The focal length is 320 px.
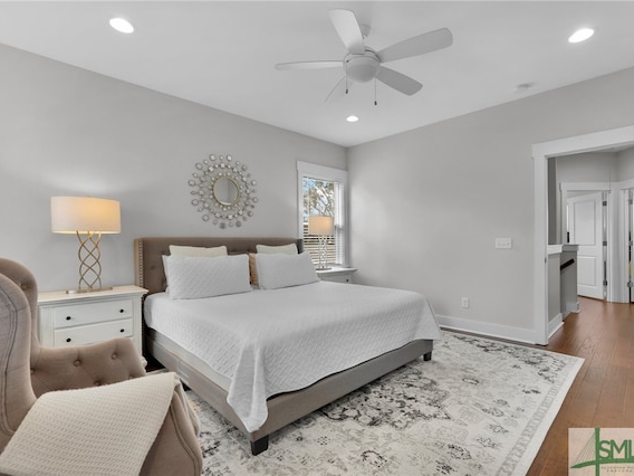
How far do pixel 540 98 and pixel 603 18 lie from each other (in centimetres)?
124

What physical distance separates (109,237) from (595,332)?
18.0 feet

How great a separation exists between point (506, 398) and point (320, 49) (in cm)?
301

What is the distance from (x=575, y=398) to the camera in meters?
2.24

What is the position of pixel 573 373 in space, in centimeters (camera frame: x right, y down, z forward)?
(217, 115, 263)

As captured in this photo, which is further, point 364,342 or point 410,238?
point 410,238

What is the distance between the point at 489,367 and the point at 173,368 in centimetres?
269

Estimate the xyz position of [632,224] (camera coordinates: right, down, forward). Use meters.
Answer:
(5.77, -0.25, 5.64)

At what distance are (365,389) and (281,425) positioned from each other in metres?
0.89

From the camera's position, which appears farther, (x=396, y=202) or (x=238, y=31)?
(x=396, y=202)

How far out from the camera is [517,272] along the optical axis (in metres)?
3.54

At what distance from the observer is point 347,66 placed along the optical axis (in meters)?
2.21

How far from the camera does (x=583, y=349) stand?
3204 millimetres

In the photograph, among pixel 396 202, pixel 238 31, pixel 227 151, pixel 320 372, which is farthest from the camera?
pixel 396 202

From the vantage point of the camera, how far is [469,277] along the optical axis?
3.94m

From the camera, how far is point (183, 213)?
3.55 m

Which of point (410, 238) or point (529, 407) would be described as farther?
point (410, 238)

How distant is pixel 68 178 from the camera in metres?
2.85

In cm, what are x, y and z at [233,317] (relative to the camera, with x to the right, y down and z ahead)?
(-54, 52, 210)

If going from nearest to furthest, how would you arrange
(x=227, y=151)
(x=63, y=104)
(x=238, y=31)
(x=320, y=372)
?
(x=320, y=372) → (x=238, y=31) → (x=63, y=104) → (x=227, y=151)

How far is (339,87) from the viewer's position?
2588 millimetres

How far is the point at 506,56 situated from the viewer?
105 inches

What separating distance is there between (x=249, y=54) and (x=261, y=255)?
1911mm
